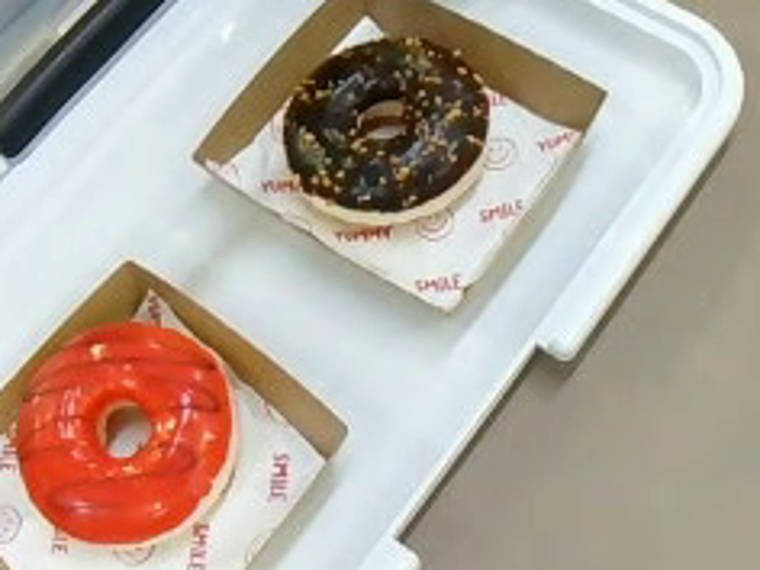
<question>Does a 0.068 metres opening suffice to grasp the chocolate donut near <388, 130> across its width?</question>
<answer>Nope.</answer>
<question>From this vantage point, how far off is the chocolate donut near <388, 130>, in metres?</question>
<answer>That's 0.516 metres.</answer>
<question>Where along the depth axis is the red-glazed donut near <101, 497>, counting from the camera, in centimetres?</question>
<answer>It's roughly 43.7 centimetres from the lens.</answer>
